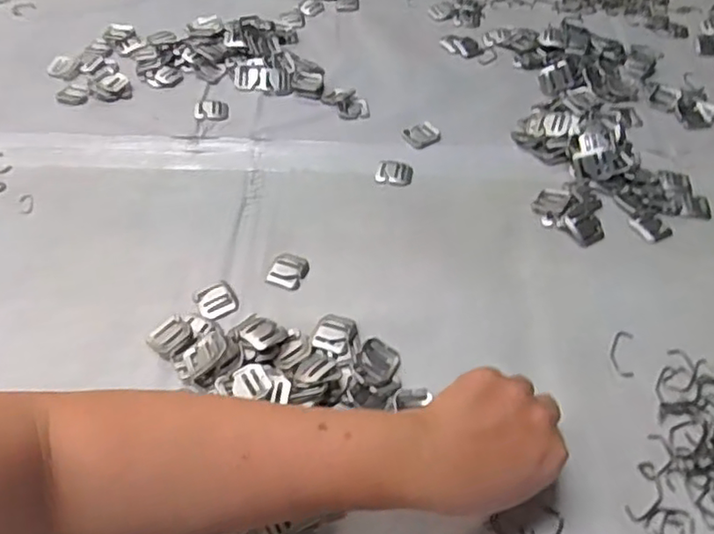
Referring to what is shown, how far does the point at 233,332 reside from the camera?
48.1 cm

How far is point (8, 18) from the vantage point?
2.741 feet

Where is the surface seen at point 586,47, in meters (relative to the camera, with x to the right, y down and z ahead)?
(0.285, -0.272, 0.788)

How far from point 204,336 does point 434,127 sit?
0.35 metres

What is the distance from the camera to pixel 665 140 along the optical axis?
2.235ft

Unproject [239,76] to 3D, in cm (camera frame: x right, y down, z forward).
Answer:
(-13.6, -22.0, 73.4)

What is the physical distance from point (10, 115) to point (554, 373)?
609mm

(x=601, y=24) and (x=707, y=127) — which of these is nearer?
(x=707, y=127)

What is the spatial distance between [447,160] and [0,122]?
472 millimetres

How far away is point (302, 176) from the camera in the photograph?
24.83 inches

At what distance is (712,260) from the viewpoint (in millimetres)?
566

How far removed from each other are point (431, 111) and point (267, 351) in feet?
1.19

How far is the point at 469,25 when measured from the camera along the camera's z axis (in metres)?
0.83

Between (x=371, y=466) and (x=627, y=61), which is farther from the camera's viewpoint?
(x=627, y=61)

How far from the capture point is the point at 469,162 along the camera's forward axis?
0.65 m

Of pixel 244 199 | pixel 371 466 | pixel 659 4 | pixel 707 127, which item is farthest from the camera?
pixel 659 4

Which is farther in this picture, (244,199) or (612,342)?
(244,199)

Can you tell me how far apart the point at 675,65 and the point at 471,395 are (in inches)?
24.07

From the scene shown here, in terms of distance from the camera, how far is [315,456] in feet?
1.09

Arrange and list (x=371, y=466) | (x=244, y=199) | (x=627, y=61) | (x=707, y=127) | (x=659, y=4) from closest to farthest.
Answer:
1. (x=371, y=466)
2. (x=244, y=199)
3. (x=707, y=127)
4. (x=627, y=61)
5. (x=659, y=4)

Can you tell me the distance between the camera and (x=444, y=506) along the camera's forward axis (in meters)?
0.35

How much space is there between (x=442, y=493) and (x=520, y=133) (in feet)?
1.47

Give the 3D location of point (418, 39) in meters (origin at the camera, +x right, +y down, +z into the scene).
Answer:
(0.078, -0.290, 0.812)
